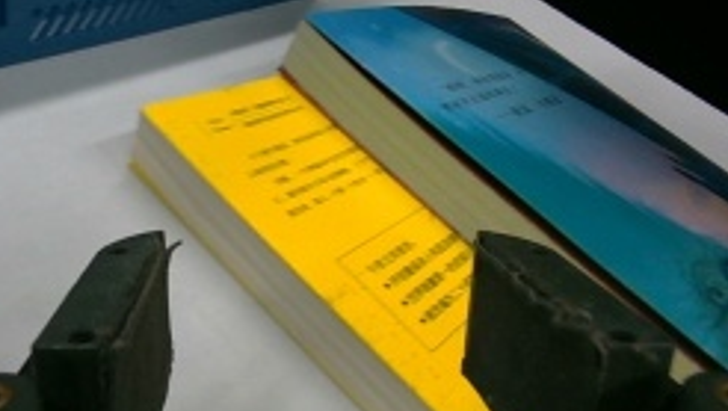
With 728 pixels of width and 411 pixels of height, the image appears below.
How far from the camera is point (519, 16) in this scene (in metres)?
0.400

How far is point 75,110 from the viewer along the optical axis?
20.0 centimetres

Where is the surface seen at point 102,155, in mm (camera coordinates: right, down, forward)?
(-82, -16, 192)

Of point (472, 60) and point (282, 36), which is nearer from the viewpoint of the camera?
point (472, 60)

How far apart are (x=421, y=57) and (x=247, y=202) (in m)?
0.090

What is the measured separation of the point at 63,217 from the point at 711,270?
0.605ft

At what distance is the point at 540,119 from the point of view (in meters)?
0.228

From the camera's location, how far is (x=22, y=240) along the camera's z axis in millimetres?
158

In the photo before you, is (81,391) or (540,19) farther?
(540,19)

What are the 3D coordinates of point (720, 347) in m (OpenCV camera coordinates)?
(0.088, 0.036, 0.173)

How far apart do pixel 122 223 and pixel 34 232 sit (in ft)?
0.080

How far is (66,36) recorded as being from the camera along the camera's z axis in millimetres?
215

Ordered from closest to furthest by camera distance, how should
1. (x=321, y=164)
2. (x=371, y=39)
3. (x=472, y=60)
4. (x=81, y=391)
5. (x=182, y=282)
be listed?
(x=81, y=391) < (x=182, y=282) < (x=321, y=164) < (x=371, y=39) < (x=472, y=60)

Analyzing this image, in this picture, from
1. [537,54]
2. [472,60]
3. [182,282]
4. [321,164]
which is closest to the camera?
[182,282]

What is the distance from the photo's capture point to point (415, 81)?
21.3 centimetres

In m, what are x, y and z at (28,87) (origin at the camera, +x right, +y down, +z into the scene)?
(-0.111, -0.039, 0.200)

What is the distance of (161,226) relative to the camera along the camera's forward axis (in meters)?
0.181

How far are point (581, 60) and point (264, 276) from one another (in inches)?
11.05

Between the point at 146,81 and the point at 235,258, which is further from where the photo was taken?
the point at 146,81

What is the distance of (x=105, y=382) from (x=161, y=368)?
23mm

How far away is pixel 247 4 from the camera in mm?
283

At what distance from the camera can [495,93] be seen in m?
0.229

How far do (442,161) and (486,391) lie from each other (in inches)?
4.23
